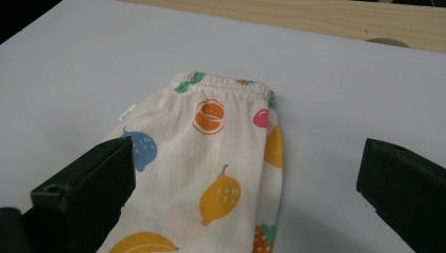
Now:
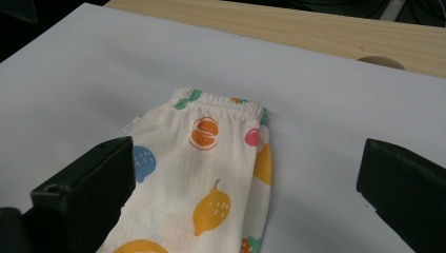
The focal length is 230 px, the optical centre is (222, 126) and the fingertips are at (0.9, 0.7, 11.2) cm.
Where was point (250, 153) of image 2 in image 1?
[260, 134]
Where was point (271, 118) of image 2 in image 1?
[278, 102]
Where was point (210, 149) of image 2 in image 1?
[216, 133]
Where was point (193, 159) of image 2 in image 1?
[197, 144]
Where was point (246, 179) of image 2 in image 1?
[257, 162]
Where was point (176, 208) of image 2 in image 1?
[180, 197]
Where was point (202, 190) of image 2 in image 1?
[208, 177]
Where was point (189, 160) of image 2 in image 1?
[194, 146]
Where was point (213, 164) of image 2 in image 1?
[219, 149]
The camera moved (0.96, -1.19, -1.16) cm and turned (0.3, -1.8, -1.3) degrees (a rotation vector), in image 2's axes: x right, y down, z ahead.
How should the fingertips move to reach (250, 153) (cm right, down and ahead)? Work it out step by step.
In image 1: (260, 134)
Lens distortion: small
With the camera's turn undone = (260, 134) rotated by (-0.3, 1.8, 1.3) degrees = (267, 136)
Parallax in x = 267 - 250 = 17 px
Pixels from centre = 267 - 222 = 45 px
Depth = (focal length * move right - pixels from centre * move ahead) / parallax = (230 * 0.96 - 45 * (-1.16)) / 17 = (220.8 - (-52.2)) / 17 = 273 / 17 = 16.1 cm
Right of the camera = (x - centre x) * depth / focal length = (250 - 222) * 16.1 / 230 = 2.0 cm
Down from the camera = (y - centre y) * depth / focal length = (153 - 126) * 16.1 / 230 = 1.9 cm
Offset = (right, down, depth) - fingertips = (2.0, 1.9, 16.1) - (0.9, 0.7, 11.2) = (1.1, 1.2, 4.9) cm
Between the fingers? no
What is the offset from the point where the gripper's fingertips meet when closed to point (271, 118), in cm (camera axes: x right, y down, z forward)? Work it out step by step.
In image 1: (278, 102)
Lens distortion: small
With the camera's turn undone = (278, 102) rotated by (-0.3, 1.8, 1.3) degrees = (286, 104)
Parallax in x = 286 - 271 = 15 px
Pixels from centre = 286 - 222 = 64 px
Depth = (focal length * move right - pixels from centre * move ahead) / parallax = (230 * 0.96 - 64 * (-1.16)) / 15 = (220.8 - (-74.24)) / 15 = 295.04 / 15 = 19.7 cm
Right of the camera = (x - centre x) * depth / focal length = (271 - 222) * 19.7 / 230 = 4.2 cm
Down from the camera = (y - centre y) * depth / focal length = (118 - 126) * 19.7 / 230 = -0.7 cm
Offset = (right, down, depth) - fingertips = (4.2, -0.7, 19.7) - (0.9, 0.7, 11.2) = (3.3, -1.4, 8.5) cm
Between the fingers? no
